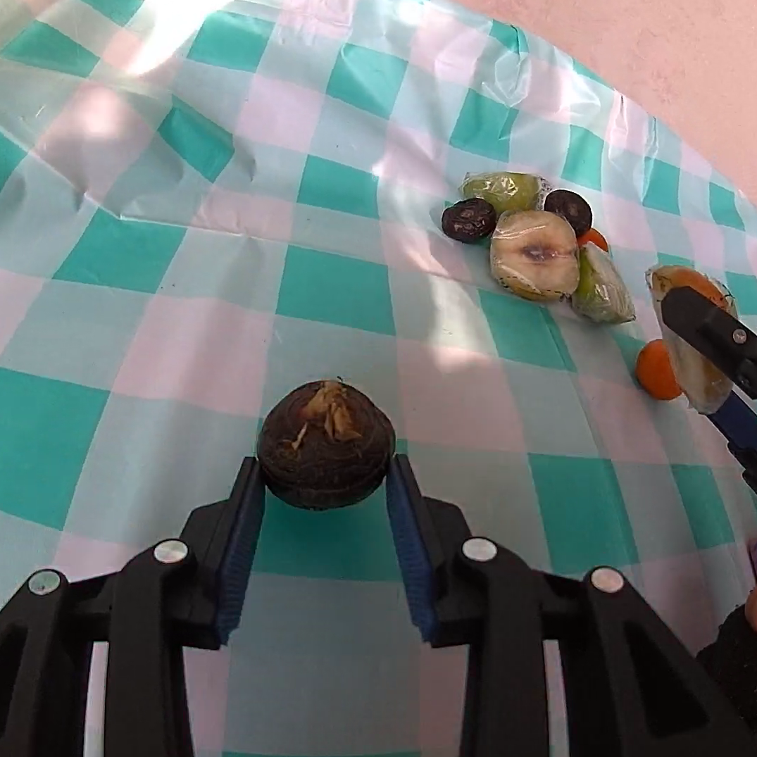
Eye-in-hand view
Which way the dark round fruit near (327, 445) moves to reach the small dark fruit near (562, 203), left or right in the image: right.
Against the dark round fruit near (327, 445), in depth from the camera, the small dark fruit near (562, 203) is farther.
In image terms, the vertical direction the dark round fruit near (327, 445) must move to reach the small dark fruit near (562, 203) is up.
